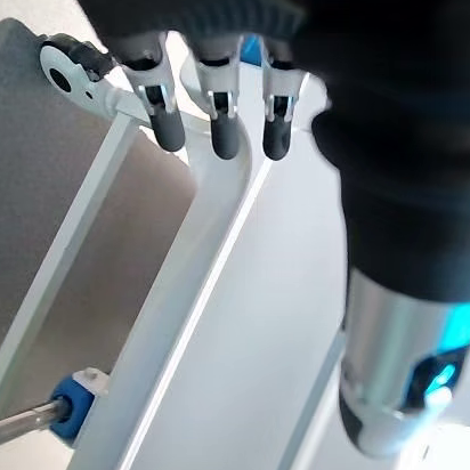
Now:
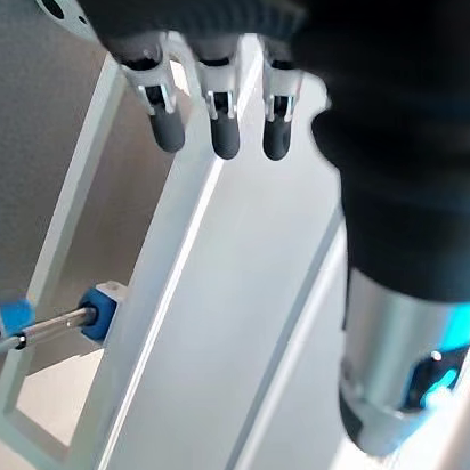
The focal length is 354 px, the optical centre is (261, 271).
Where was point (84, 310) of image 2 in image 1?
[57, 404]
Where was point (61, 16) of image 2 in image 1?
[68, 90]
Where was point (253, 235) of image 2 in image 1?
[257, 335]
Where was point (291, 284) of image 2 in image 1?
[297, 394]
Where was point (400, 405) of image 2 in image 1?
on the gripper
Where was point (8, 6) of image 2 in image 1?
[16, 76]
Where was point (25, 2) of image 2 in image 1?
[33, 74]
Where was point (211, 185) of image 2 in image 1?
[214, 278]
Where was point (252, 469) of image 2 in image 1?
out of view
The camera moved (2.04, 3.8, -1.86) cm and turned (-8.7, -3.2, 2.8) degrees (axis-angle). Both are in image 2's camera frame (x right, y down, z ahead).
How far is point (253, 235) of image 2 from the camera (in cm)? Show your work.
Same point in image 1: (257, 335)
Lens distortion: small
Without the rotation = (257, 335) rotated by (8.7, 3.2, -2.8) degrees = (279, 280)
Disparity in y = 280 - 235 = 45 px
Pixels from centre = 280 - 271 = 9 px
Depth = (focal length * move down - pixels from centre * move ahead) / disparity = (354 * 3.8 - 9 * (-1.86)) / 45 = (1345.2 - (-16.74)) / 45 = 1361.94 / 45 = 30.3 cm
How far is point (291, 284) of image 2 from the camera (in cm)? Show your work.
Same point in image 1: (297, 394)
Lens distortion: small
Without the rotation = (297, 394) rotated by (8.7, 3.2, -2.8) degrees = (320, 335)
Disparity in y = 335 - 284 = 51 px
Pixels from centre = 335 - 271 = 64 px
Depth = (focal length * move down - pixels from centre * move ahead) / disparity = (354 * 3.8 - 64 * (-1.86)) / 51 = (1345.2 - (-119.04)) / 51 = 1464.24 / 51 = 28.7 cm
